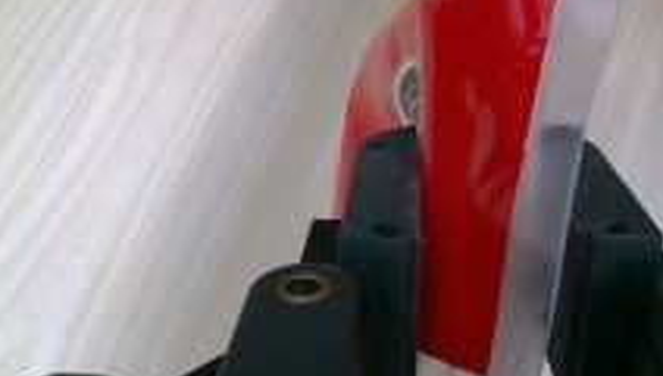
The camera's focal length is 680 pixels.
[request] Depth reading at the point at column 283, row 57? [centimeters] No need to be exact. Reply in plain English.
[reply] It's 31 cm away.
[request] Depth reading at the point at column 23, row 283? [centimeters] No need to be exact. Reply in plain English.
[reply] It's 28 cm away.
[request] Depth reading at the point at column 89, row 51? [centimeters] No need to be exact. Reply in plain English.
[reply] It's 31 cm away.
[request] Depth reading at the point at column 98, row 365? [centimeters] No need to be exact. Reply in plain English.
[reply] It's 27 cm away.
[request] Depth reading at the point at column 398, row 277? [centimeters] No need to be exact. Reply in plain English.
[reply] It's 8 cm away.
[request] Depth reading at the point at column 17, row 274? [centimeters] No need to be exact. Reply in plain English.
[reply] It's 28 cm away.
